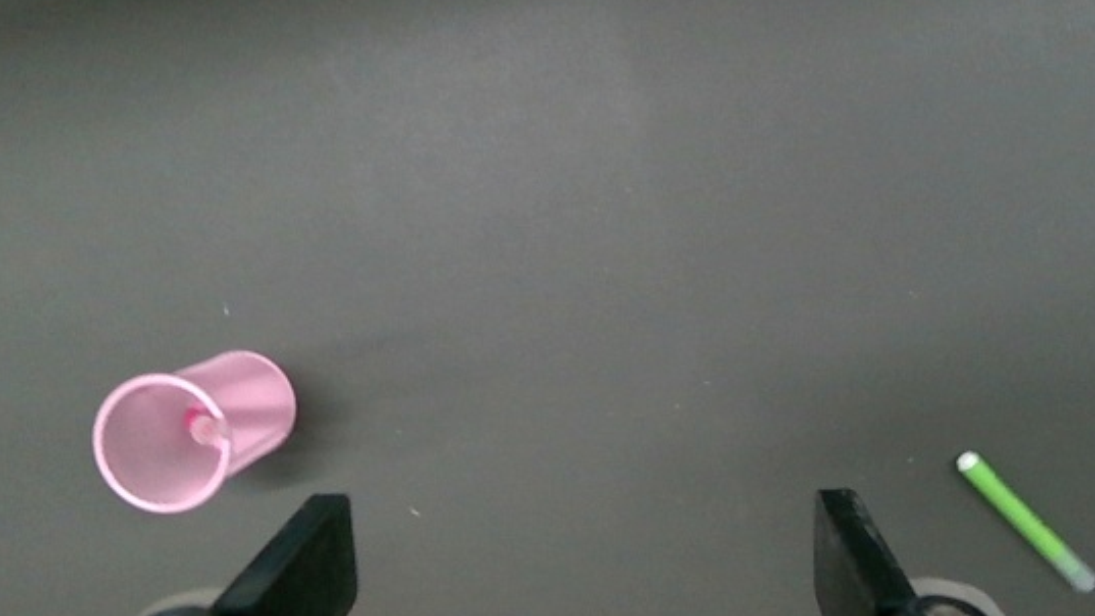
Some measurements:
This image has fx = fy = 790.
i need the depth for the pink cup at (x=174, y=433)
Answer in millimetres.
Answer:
555 millimetres
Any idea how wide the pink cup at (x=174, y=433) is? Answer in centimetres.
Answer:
8.4 centimetres
